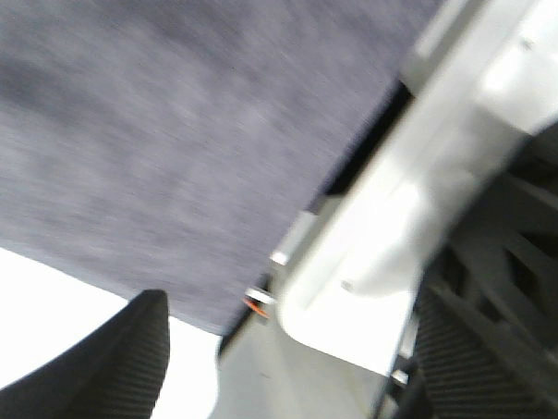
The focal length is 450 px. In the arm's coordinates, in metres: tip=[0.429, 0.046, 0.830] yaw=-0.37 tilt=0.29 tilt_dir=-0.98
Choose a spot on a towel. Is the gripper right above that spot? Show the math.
Towel: pixel (184, 140)
Going straight down, the gripper lands at: (239, 166)
Error right in the picture ≈ -0.023 m
Error up in the picture ≈ 0.014 m
Picture right, in the arm's axes = (cos(yaw), sin(yaw)) = (cos(-0.37), sin(-0.37)) = (0.932, -0.362)
Picture up, in the arm's axes = (-sin(yaw), cos(yaw)) = (0.362, 0.932)
Move = error right * picture right + error up * picture up = -0.023 * (0.932, -0.362) + 0.014 * (0.362, 0.932) = (-0.016, 0.021) m
Goal = tip + move = (0.429, 0.046) + (-0.016, 0.021) = (0.413, 0.067) m
Length of the move = sqrt((-0.016)^2 + 0.021^2) = 0.026 m
Lined up (within 0.02 m)? 0.026 >= 0.02, so no
